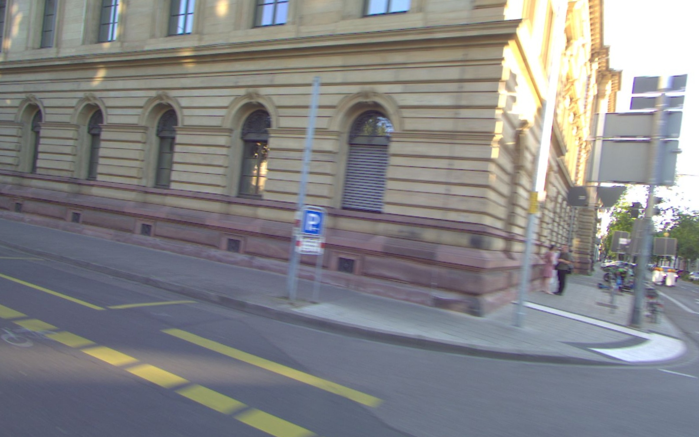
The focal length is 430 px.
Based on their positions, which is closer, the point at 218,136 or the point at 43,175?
the point at 218,136

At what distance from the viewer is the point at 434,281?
9.09 m

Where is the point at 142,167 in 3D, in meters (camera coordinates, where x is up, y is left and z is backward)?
(1.55, 6.54, -13.67)

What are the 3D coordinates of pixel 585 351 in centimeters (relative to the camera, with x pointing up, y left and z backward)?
(-220, -405, -725)

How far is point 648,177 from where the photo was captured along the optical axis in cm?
1097

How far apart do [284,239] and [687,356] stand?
29.6 ft

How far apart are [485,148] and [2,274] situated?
30.9 feet

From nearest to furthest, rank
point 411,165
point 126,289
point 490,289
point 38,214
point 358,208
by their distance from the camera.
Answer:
point 126,289 → point 490,289 → point 411,165 → point 358,208 → point 38,214

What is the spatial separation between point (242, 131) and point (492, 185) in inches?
281

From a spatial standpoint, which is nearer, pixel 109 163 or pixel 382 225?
pixel 382 225

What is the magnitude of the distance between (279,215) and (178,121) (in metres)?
5.20

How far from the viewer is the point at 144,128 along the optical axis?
1352cm

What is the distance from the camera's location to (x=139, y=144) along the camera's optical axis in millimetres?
13617

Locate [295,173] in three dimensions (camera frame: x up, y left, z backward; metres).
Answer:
(1.10, 1.38, -11.05)

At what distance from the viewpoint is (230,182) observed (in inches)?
485

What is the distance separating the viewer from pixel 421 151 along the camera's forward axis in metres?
9.60

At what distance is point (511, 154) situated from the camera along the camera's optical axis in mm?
10198

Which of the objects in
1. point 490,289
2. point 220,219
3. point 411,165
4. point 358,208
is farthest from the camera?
point 220,219

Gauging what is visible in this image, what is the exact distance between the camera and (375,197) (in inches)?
414

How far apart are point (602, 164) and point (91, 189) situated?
1614cm

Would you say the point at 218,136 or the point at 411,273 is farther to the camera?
the point at 218,136

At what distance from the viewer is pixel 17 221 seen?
15.8 m

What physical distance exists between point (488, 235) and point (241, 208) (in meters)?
6.73
